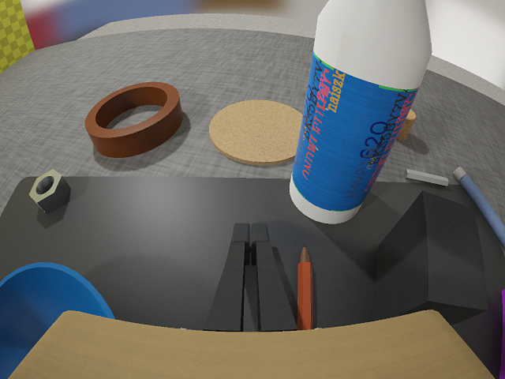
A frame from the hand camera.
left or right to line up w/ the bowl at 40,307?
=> Left, that's it.
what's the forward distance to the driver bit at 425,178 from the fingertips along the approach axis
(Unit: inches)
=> Estimated 1.6in.
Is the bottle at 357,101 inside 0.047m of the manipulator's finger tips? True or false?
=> False.
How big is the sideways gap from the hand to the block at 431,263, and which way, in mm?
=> Something like 76mm to the right.
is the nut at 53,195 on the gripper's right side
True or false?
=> False.
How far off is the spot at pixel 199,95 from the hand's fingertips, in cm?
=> 18.8cm, roughly.
